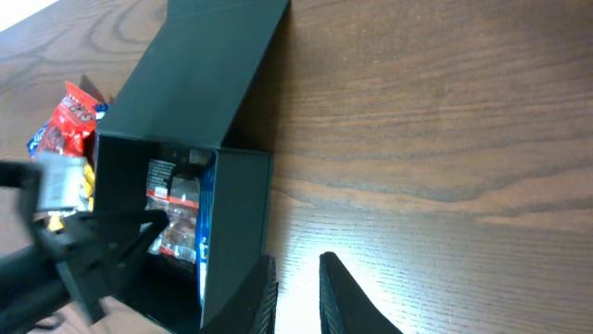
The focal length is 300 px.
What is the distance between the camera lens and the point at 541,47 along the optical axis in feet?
0.685

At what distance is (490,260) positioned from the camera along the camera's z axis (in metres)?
0.222

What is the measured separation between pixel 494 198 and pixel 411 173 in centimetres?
6.1

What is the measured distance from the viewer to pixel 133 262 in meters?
0.277

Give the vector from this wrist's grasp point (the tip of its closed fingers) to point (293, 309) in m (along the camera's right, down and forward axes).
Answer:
(0.000, 0.112, 0.211)

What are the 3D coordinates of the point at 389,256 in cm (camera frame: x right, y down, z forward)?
(8.3, 7.8, 25.8)

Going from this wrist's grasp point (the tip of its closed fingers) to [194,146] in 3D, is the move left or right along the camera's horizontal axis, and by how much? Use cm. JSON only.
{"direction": "left", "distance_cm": 8.7}

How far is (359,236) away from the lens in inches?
10.71

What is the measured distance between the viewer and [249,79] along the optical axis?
0.273 metres

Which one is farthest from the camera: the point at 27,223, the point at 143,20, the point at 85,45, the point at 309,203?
the point at 85,45

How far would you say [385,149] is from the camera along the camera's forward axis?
0.858 feet

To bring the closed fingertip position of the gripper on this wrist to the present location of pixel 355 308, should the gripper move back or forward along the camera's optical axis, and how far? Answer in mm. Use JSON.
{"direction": "back", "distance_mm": 34}

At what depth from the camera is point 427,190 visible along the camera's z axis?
9.62 inches

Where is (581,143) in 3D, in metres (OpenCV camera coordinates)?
(0.191, -0.015, 0.198)

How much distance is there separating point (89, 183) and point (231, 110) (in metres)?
0.342

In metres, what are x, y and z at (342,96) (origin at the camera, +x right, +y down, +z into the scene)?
(0.046, -0.064, 0.282)

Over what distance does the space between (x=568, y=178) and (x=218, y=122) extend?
0.863ft

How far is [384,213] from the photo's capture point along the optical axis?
261mm

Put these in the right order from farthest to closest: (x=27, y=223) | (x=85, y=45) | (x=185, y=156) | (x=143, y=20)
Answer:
(x=85, y=45) > (x=143, y=20) > (x=185, y=156) > (x=27, y=223)

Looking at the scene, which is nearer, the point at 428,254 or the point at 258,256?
the point at 428,254

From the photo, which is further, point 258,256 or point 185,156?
point 185,156

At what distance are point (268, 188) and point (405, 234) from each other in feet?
0.464

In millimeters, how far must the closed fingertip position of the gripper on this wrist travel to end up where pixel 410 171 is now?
187

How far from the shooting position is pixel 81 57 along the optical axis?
0.530 m

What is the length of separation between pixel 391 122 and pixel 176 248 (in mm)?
292

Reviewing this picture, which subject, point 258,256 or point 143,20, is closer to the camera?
point 258,256

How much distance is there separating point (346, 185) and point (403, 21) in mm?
150
